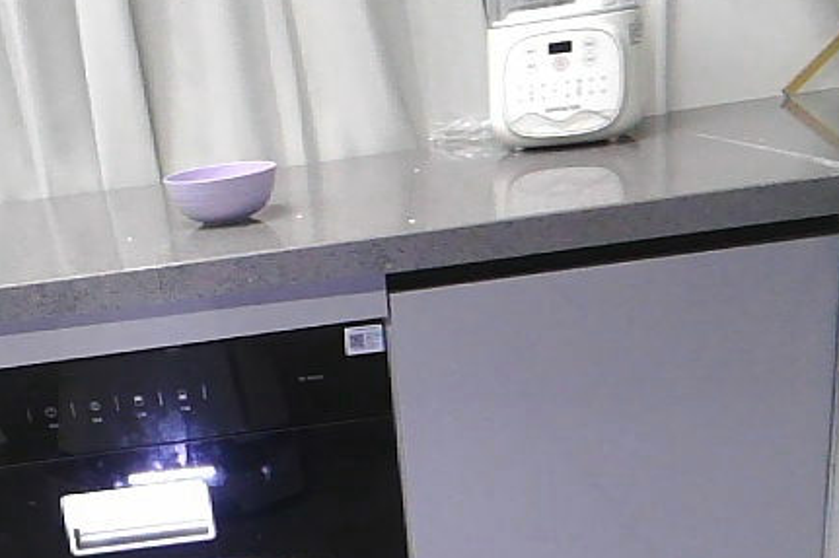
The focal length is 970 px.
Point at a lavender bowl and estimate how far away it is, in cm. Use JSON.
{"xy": [213, 195], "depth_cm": 108.7}
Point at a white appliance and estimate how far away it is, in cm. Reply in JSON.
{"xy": [569, 69], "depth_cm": 126.1}
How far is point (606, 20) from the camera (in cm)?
123.7
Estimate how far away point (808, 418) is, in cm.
104.1
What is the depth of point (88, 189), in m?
1.588
